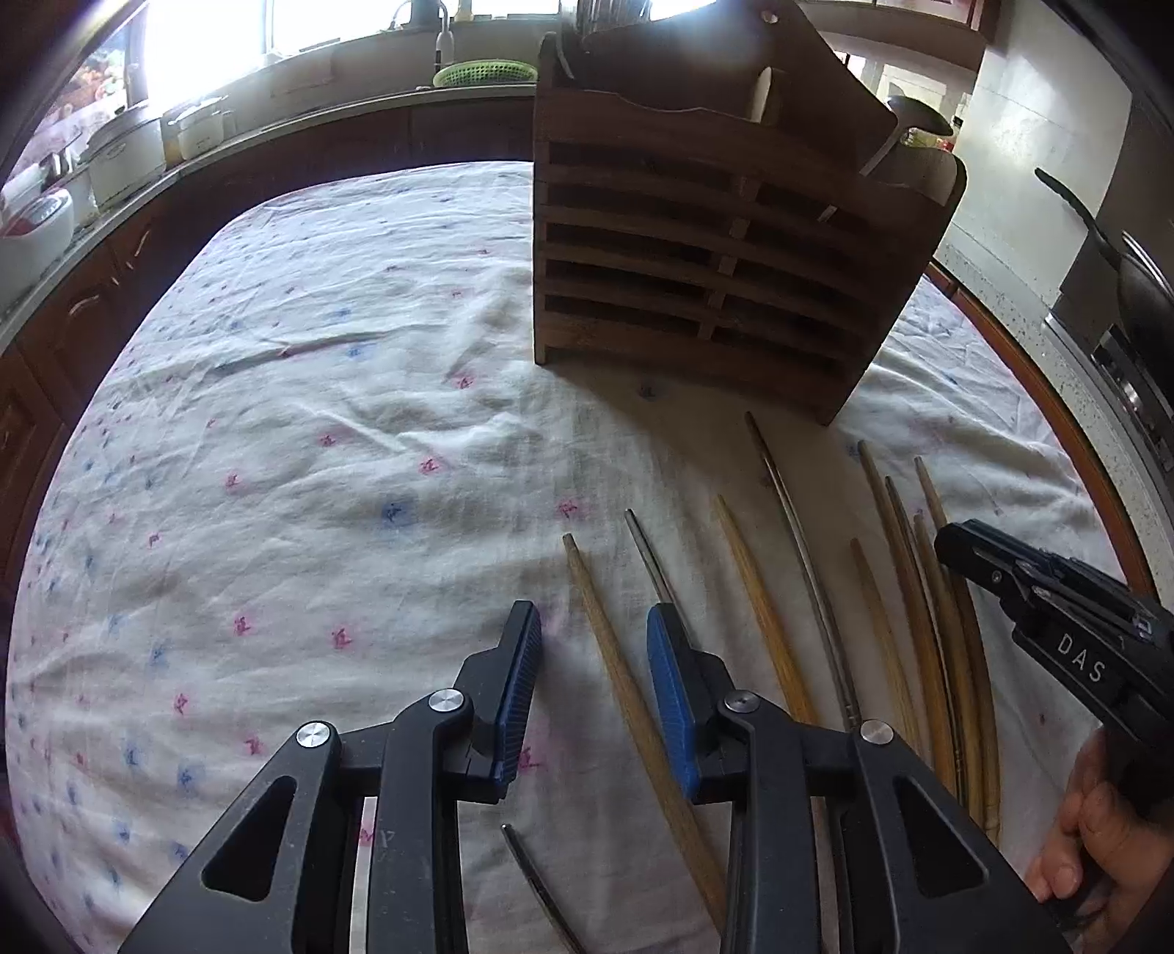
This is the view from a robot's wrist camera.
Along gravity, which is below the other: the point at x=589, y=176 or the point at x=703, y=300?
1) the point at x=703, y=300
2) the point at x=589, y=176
1
